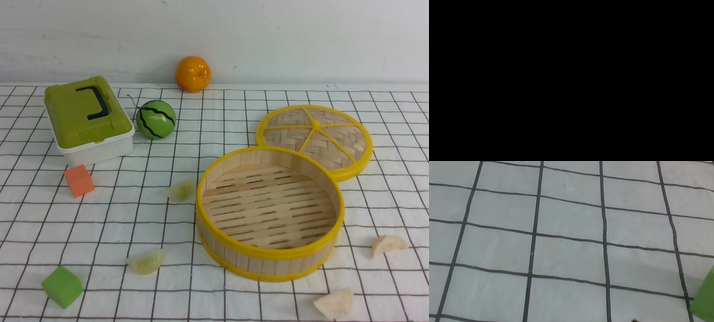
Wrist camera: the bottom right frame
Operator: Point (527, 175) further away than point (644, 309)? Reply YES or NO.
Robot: YES
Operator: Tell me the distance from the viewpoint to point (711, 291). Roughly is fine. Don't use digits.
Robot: twenty-seven centimetres
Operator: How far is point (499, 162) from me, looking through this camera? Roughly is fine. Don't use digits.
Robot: thirty-seven centimetres
